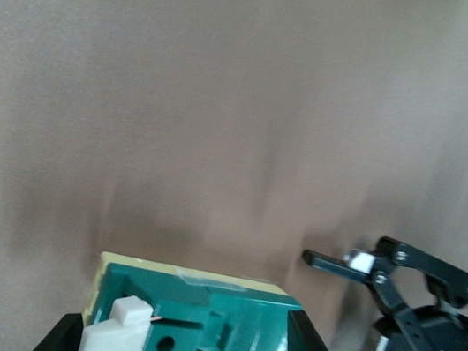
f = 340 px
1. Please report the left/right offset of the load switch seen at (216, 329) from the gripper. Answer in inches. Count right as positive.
0.6
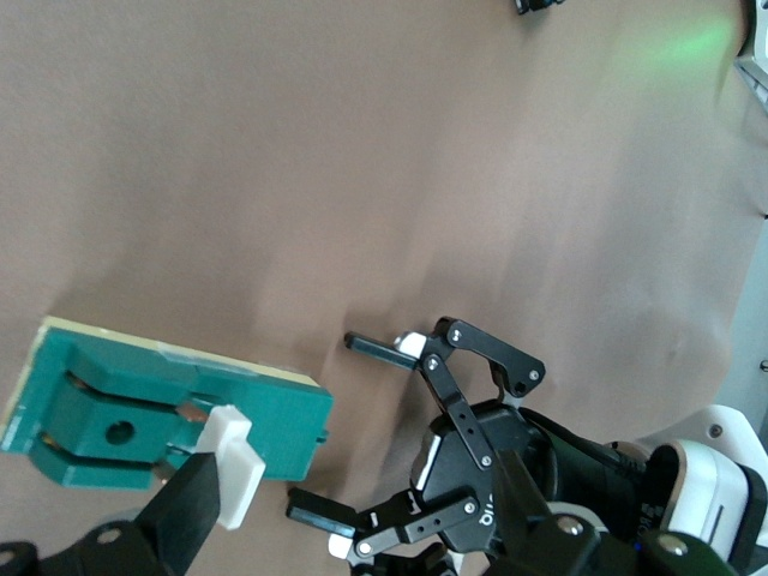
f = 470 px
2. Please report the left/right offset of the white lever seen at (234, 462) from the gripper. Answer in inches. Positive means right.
-1.5
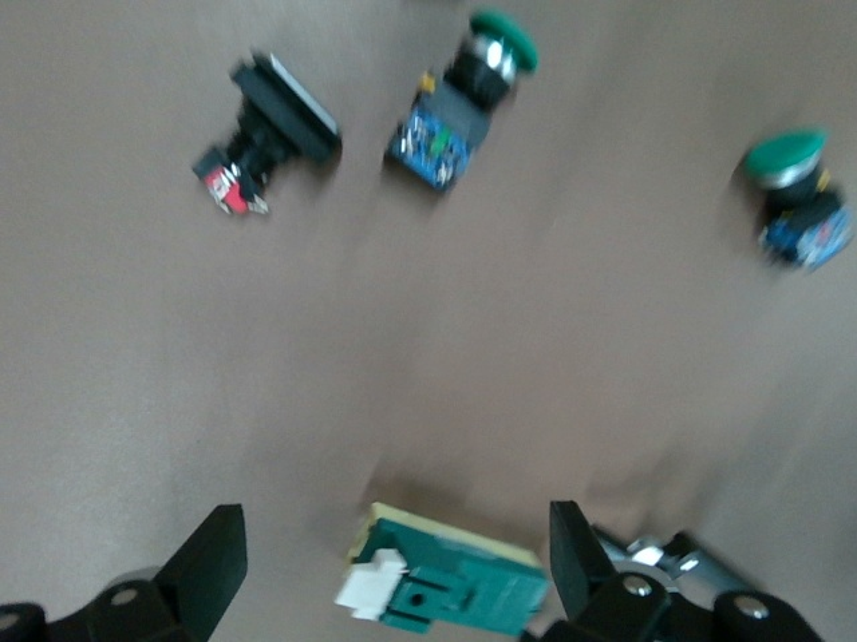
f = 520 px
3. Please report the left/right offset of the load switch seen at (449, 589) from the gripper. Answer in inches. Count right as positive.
0.8
